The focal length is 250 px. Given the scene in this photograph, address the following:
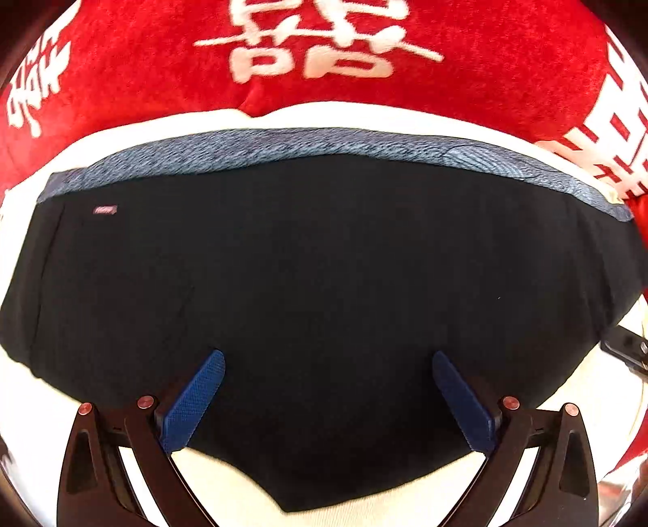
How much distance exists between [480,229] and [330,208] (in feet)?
0.344

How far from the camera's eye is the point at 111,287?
0.439ft

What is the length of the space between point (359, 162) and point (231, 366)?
15.0cm

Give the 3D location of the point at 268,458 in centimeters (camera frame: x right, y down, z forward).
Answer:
(-3.1, 10.0, 10.9)

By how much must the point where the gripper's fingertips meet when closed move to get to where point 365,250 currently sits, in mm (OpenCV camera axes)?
(24, -49, 10)

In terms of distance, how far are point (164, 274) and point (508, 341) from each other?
0.226m

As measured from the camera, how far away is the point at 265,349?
0.127 m

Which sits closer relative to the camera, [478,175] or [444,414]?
[444,414]

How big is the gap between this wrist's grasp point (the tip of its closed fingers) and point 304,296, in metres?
0.026

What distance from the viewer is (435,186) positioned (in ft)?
0.506

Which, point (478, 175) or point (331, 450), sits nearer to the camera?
point (331, 450)

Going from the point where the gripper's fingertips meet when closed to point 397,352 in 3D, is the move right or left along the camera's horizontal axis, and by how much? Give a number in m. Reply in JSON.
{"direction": "right", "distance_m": 0.039}

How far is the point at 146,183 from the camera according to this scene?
150 millimetres

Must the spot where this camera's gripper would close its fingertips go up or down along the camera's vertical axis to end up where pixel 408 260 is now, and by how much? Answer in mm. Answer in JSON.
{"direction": "up", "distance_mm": 43}

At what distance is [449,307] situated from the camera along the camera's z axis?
13.1 cm

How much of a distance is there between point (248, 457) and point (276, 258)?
118mm

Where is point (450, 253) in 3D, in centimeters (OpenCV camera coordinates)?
(7.8, -1.4, 14.1)

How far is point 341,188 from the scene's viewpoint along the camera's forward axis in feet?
0.495

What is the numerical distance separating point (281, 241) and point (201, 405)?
0.098 m

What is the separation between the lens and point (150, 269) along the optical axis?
0.140 m

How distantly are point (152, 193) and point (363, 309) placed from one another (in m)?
0.174

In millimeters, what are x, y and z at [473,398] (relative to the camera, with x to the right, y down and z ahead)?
(55, 45, 72)

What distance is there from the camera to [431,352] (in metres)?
0.124

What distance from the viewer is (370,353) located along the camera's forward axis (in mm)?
125
